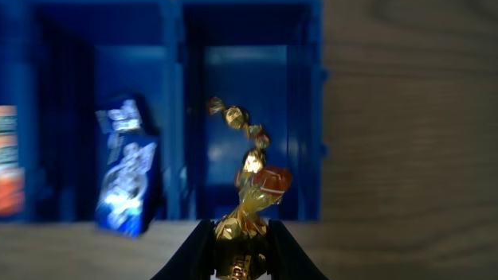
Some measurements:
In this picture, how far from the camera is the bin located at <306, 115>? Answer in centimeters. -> Roughly 18.5cm
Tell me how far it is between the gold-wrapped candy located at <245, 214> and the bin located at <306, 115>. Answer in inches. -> Roughly 4.7in
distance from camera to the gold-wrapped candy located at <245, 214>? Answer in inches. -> Roughly 3.2in
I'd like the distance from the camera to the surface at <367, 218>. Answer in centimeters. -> Roughly 26.3cm
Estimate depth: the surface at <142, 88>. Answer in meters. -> Roughly 0.248m
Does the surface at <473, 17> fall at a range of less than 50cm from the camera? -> Yes
